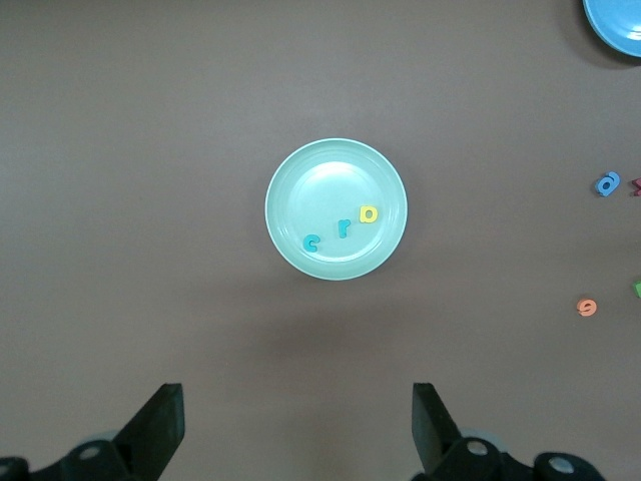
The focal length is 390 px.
I need the actual distance from the point at column 366, row 103 to the point at column 162, row 226, not the on-screen one.
Options: 343 mm | 162 mm | 727 mm
=> 343 mm
Need depth of the point at column 523, row 327 from the camera.
Options: 587 mm | 2416 mm | 1191 mm
=> 587 mm
Give me the range from the camera to the point at column 410, row 190.
Options: 560 mm | 285 mm | 1102 mm
=> 560 mm
